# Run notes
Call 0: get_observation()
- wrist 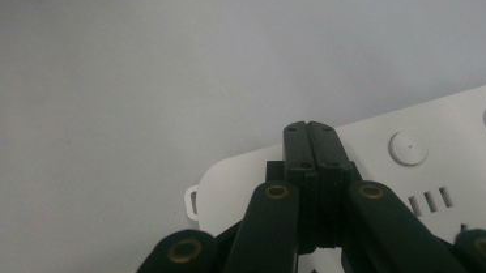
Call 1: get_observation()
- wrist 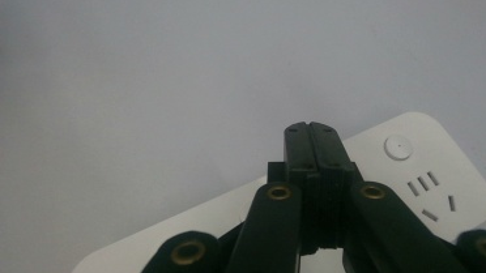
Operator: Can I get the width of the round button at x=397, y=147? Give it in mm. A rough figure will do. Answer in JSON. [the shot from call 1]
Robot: {"answer_mm": 14}
